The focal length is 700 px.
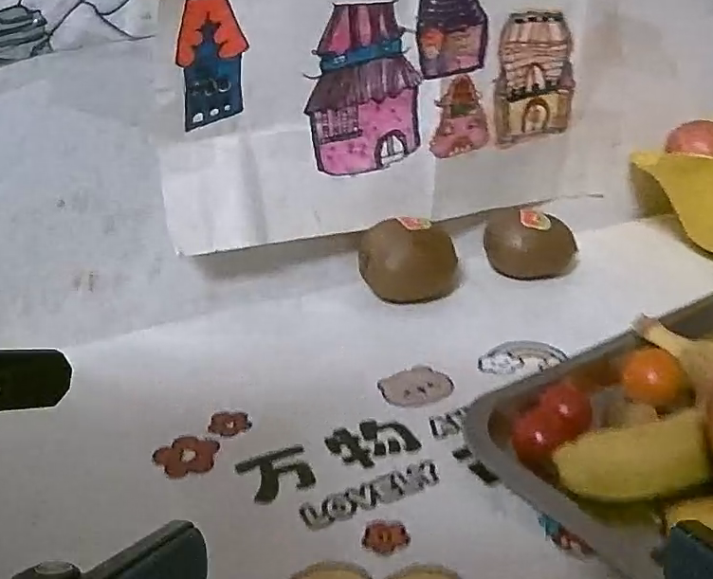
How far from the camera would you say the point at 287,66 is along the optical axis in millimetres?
417

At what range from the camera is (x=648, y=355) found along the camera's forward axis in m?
0.343

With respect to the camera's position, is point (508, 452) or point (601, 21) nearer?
point (508, 452)

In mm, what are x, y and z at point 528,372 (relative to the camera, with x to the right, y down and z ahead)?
(94, 45, 381)

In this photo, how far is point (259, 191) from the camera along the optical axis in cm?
43.2

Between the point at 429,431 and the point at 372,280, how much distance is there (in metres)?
0.138

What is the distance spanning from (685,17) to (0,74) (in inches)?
21.30

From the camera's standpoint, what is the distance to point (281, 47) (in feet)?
1.347

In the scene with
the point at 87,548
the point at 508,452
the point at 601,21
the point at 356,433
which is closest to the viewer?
the point at 87,548

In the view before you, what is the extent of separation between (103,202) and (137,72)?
0.077 meters

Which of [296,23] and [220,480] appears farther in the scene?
[296,23]

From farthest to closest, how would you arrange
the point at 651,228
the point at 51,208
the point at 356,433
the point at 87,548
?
the point at 651,228, the point at 51,208, the point at 356,433, the point at 87,548

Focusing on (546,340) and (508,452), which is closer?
(508,452)

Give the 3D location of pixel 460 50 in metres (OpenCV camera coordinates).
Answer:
(0.067, -0.162, 0.458)

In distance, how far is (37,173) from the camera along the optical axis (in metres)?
0.372

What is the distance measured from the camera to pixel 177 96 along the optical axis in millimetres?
394

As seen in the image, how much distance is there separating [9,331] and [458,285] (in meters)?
0.295

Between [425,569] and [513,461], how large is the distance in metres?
0.064

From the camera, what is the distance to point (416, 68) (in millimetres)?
449

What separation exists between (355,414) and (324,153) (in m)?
0.178

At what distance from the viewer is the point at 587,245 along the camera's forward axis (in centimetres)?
54.0

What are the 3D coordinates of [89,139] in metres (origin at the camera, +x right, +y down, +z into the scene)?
(-0.153, -0.087, 0.380)

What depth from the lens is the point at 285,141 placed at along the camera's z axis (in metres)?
0.434
